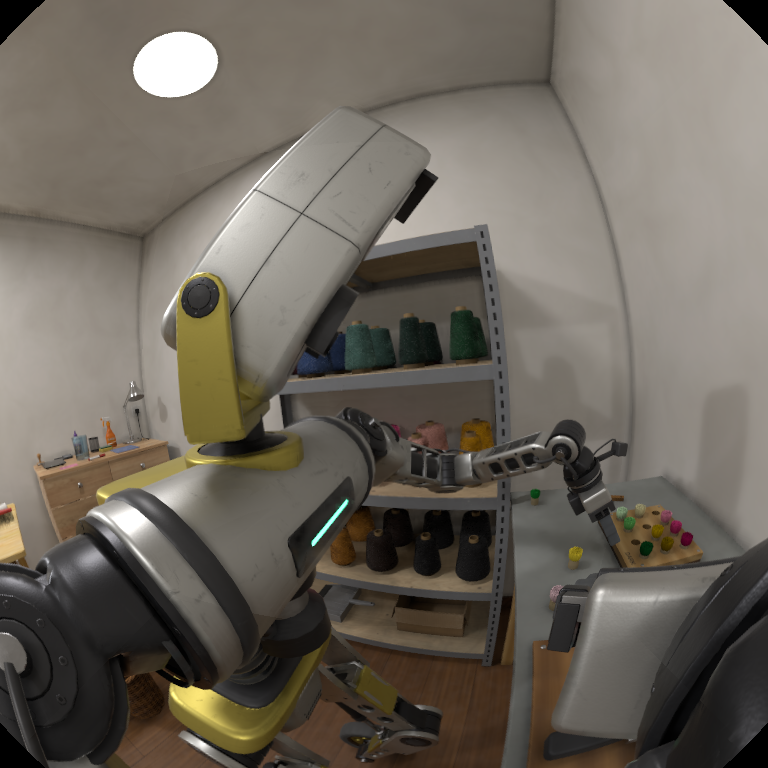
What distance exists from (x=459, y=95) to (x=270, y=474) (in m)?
1.745

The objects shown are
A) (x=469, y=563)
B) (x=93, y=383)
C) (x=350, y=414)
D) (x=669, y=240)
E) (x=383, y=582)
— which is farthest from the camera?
(x=93, y=383)

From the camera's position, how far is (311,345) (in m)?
0.204

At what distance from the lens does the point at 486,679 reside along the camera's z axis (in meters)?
0.768

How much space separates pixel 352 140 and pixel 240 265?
0.440ft

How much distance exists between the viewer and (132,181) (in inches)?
46.62

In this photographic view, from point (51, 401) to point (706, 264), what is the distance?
313.6 centimetres

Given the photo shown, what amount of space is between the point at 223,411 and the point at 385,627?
140.7 cm

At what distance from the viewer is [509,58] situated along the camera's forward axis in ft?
2.434

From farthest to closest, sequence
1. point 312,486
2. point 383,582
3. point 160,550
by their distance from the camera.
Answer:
point 383,582 → point 312,486 → point 160,550

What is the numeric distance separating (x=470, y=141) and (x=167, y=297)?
2.122 metres

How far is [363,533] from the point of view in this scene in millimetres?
1222

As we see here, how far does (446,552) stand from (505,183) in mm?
1533

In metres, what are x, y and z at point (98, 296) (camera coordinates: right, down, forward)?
(-2.174, -0.666, 1.566)

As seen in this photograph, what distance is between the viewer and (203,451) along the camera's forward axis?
0.211 metres

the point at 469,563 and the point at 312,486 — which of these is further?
the point at 469,563

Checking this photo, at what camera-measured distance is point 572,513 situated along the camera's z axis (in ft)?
2.139

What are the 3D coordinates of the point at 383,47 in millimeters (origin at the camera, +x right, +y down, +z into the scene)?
(-2, -1412, 736)

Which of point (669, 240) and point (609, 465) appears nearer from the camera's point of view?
point (669, 240)

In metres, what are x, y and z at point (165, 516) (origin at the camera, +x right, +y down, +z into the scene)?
(-0.105, 0.064, 0.113)

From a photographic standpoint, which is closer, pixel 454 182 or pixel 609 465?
pixel 609 465

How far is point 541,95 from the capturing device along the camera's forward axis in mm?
875

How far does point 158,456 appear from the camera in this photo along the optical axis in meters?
1.696
